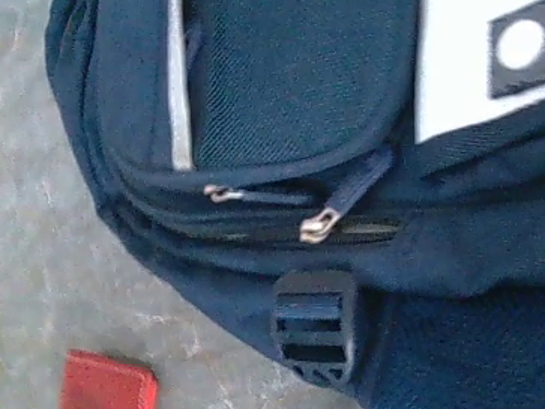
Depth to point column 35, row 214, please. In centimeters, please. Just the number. 46.5
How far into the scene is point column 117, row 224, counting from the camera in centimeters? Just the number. 29.7
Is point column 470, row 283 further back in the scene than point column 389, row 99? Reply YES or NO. NO
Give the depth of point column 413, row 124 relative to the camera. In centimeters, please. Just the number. 20.1
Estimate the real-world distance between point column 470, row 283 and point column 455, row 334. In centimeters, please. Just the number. 1.7
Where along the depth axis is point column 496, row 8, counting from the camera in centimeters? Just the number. 17.6
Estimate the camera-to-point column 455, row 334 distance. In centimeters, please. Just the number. 16.8
